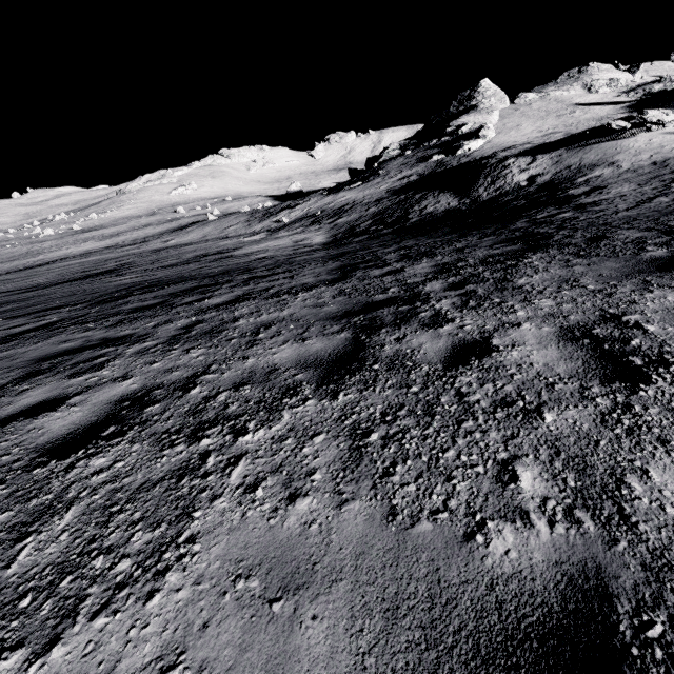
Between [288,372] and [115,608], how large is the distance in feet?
6.66

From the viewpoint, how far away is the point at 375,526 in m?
1.60

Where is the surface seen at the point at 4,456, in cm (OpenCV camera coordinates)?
(-253, 91, 256)

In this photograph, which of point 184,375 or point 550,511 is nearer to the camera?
point 550,511

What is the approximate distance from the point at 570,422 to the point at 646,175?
66.7ft

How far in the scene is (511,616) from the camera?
120 cm

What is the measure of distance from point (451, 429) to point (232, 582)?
1.45 meters

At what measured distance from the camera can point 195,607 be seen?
1.38 meters

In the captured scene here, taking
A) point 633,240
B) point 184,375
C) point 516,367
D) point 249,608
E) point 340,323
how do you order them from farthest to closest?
point 633,240 > point 340,323 > point 184,375 > point 516,367 > point 249,608

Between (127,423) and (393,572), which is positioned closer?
(393,572)

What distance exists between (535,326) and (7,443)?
4752mm

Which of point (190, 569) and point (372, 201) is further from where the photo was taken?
point (372, 201)

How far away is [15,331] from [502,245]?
10627 millimetres

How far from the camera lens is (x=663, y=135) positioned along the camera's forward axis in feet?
71.2

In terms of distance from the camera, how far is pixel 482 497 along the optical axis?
1.65 metres

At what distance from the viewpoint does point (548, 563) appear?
1.34m

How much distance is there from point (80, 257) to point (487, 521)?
5197 cm

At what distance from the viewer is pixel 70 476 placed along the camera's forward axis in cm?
225

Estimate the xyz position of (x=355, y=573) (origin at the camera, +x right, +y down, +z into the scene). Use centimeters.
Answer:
(8, 99, 141)

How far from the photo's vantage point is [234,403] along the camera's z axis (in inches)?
111

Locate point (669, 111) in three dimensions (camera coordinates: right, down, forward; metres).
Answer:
(23.17, -15.75, 23.50)

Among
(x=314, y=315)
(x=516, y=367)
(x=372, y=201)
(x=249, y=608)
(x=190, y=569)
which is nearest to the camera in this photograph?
(x=249, y=608)

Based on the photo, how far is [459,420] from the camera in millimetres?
2205
